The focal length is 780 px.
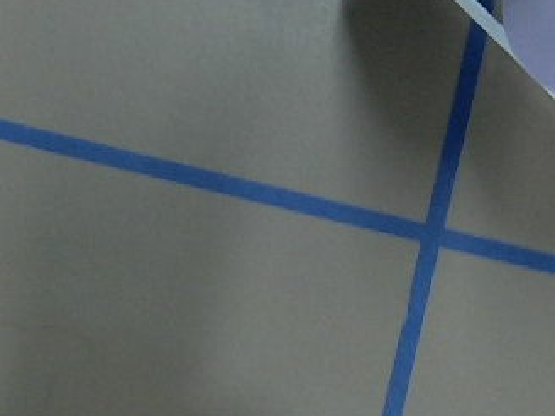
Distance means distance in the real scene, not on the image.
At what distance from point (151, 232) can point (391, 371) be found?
0.450ft

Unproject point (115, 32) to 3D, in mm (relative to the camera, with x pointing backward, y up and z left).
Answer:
(-389, 86, 80)

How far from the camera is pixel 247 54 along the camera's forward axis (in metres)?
0.391

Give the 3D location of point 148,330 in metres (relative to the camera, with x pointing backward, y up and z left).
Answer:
(-0.381, -0.060, 0.063)

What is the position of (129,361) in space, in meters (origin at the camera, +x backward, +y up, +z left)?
(-0.379, -0.075, 0.072)

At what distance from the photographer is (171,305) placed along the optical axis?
1.253ft

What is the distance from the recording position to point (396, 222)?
388 mm

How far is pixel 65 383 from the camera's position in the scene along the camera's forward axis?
378 millimetres

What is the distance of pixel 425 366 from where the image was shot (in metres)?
0.385

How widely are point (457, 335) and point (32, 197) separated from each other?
220 millimetres

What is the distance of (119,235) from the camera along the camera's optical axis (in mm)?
383

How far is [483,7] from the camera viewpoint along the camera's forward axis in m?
0.392

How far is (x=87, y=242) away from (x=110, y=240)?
0.011 metres

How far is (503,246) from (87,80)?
0.729 ft

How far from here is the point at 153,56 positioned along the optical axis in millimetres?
389

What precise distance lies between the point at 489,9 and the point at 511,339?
16.5 centimetres

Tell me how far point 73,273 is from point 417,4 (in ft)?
0.712

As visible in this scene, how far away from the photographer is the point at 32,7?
0.389 meters
